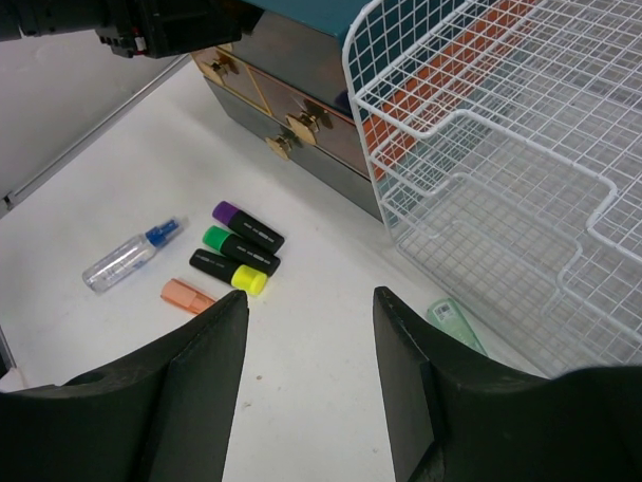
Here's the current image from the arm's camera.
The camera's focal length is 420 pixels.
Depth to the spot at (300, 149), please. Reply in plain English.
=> The camera is 47.9cm from the spot at (300, 149).
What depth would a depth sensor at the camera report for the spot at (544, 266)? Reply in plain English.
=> The spot at (544, 266) sits about 38.1cm away.
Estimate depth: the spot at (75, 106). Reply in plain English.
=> The camera is 78.7cm from the spot at (75, 106).
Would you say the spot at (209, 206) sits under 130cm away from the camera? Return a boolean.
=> true
